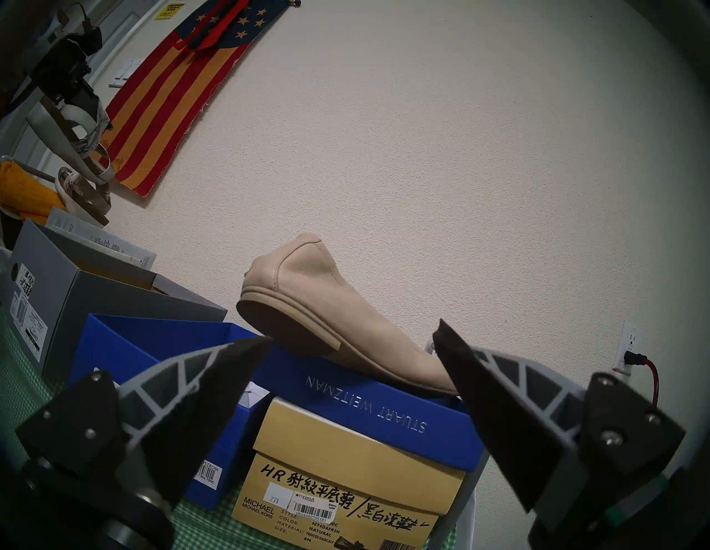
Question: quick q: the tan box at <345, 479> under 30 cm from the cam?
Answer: Yes.

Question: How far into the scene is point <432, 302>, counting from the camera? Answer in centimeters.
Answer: About 51.4 cm from the camera.

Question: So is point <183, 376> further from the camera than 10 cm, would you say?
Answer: No.

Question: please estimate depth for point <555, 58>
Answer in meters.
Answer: Roughly 0.605 m.

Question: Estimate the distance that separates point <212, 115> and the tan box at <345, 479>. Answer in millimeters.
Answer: Somewhere around 758 mm.

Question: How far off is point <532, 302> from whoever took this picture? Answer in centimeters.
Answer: It's roughly 50.5 cm from the lens.

